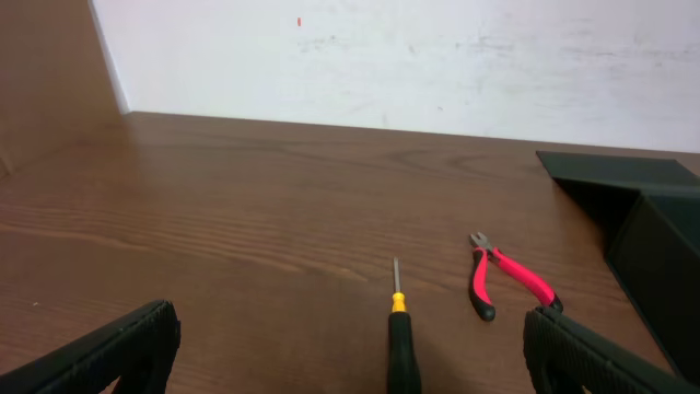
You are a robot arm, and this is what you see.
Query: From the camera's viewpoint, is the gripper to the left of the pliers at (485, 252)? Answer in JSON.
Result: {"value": true}
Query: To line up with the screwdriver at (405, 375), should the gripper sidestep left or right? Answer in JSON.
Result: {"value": "right"}
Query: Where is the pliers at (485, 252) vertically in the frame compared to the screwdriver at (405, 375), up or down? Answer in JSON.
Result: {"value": "up"}
